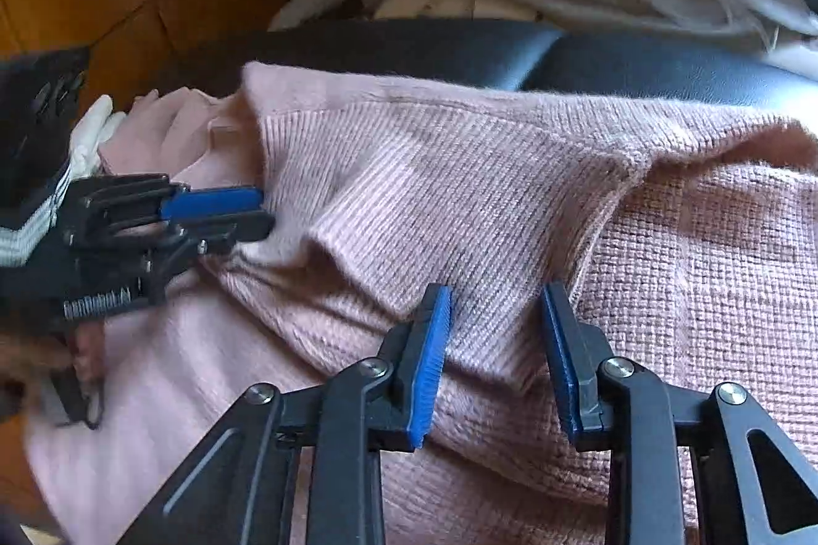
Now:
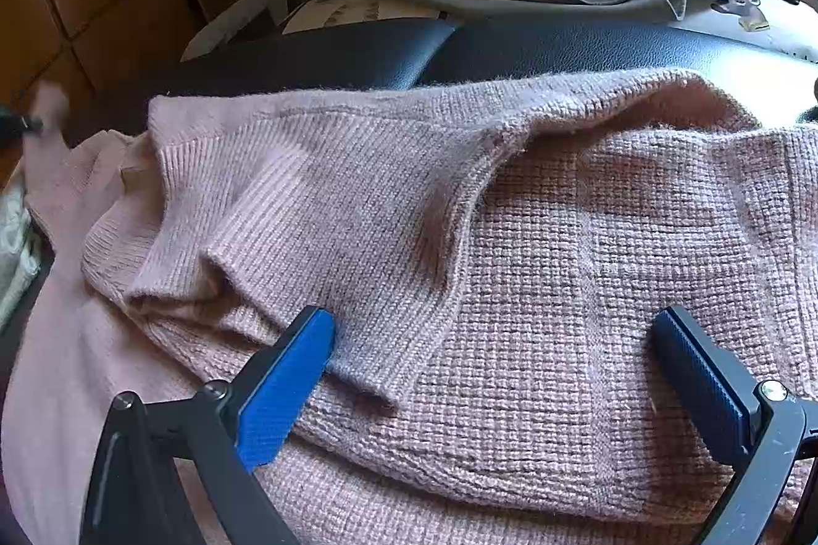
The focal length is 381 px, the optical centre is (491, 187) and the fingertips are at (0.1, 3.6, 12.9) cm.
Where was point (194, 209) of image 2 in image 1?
[294, 183]
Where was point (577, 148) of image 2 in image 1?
[685, 176]
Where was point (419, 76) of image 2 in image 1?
[525, 78]
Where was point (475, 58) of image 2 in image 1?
[578, 68]
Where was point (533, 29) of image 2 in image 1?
[632, 45]
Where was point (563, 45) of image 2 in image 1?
[663, 67]
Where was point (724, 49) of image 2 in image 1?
[813, 90]
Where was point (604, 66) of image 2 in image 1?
[706, 96]
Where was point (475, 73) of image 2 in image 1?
[583, 84]
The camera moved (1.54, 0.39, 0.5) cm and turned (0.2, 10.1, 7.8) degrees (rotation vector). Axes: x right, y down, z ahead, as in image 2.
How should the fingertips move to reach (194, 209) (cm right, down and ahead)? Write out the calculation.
In image 1: (294, 183)
Lens distortion: too large to triangulate
Estimated depth ≈ 13.7 cm
Right of the camera ≈ -13.8 cm
Down from the camera ≈ 1.0 cm
Offset = (right, down, depth) − fingertips = (-13.8, 1.0, 13.7) − (0.1, 3.6, 12.9) = (-13.9, -2.6, 0.8) cm
Between the fingers? no
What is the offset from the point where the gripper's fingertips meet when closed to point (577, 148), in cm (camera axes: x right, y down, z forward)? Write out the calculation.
In image 1: (685, 176)
Lens distortion: too large to triangulate
Estimated depth ≈ 13.9 cm
Right of the camera = (x − centre x) × depth / focal length = (577 − 491) × 13.9 / 381 = 3.1 cm
Down from the camera = (y − centre y) × depth / focal length = (148 − 187) × 13.9 / 381 = -1.4 cm
Offset = (right, down, depth) − fingertips = (3.1, -1.4, 13.9) − (0.1, 3.6, 12.9) = (3.0, -5.0, 1.0) cm
Between the fingers? no
